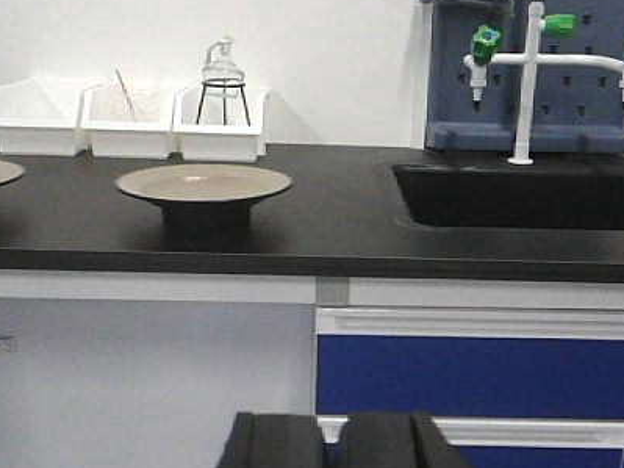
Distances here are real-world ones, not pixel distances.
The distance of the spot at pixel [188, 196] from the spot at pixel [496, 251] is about 0.40 m.
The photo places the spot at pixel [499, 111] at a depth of 1.55 m.
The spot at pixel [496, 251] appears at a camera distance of 0.91 m.
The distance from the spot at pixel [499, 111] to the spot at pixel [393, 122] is 0.21 m.
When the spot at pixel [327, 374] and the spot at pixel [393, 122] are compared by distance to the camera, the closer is the spot at pixel [327, 374].
